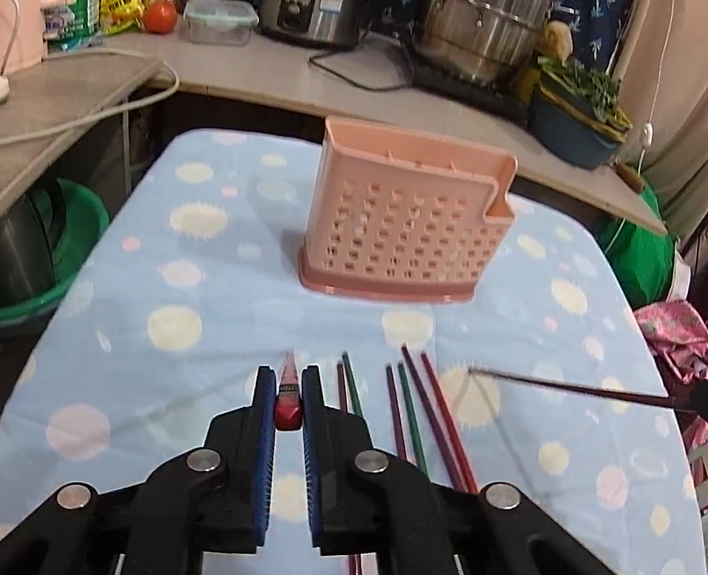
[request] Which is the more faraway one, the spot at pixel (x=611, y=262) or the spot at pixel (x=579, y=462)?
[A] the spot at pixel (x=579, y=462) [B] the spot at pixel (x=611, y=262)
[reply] [B] the spot at pixel (x=611, y=262)
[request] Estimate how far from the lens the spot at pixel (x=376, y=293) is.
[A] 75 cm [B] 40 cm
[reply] [B] 40 cm
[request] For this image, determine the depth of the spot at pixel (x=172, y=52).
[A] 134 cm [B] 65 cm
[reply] [B] 65 cm
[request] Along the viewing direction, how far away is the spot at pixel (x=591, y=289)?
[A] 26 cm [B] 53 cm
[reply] [B] 53 cm
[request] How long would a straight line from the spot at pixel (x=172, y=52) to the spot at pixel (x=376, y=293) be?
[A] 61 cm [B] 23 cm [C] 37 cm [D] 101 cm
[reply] [A] 61 cm
